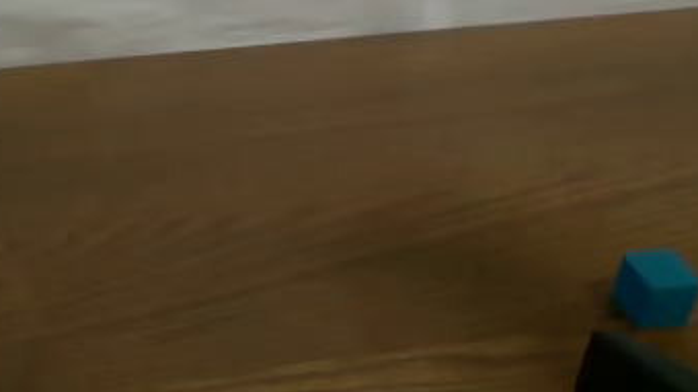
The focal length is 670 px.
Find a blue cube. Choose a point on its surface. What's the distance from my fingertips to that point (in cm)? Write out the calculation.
Where the fingertips would meet: at (252, 368), depth ≈ 9.6 cm
Blue cube: at (660, 286), depth ≈ 31.2 cm
Ahead = object depth − fingertip depth = 31.2 − 9.6 = 21.6 cm
Right of the fingertips ≈ 19.3 cm
Down from the fingertips ≈ 4.2 cm
Straight-line distance = √(ahead² + right² + down²) = √(21.6² + 19.3² + 4.2²) = 29.3 cm
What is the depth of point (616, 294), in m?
0.335
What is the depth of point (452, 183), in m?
0.432
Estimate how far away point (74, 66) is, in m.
0.619
